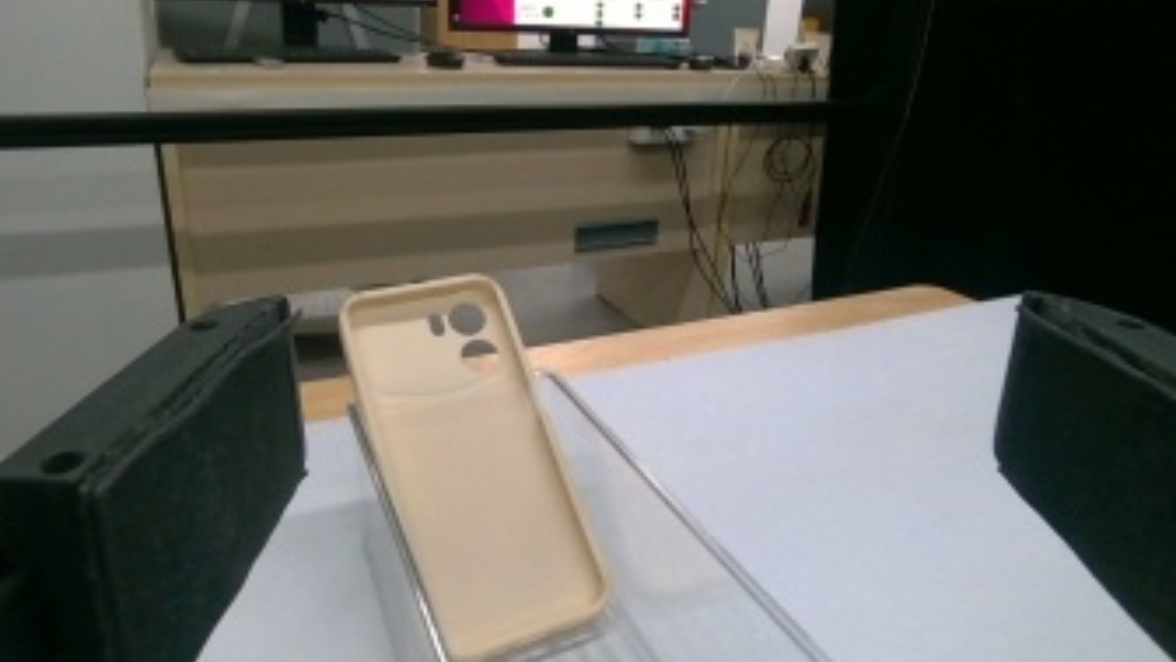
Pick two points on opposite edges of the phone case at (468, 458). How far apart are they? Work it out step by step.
Actual size ≈ 16.9 cm
Opposite edges: (406, 287), (534, 639)
Size in the image = √((534 − 406)² + (639 − 287)²) = 375 px
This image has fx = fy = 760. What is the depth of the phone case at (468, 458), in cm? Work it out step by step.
Distance from the camera = focal length × actual size / size in the image = 760 × 16.9 / 375 = 34.3 cm
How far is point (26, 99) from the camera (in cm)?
118.2
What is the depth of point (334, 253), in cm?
151.1
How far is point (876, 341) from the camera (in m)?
0.604
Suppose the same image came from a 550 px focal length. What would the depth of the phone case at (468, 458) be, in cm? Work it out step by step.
Distance from the camera = focal length × actual size / size in the image = 550 × 16.9 / 375 = 24.8 cm
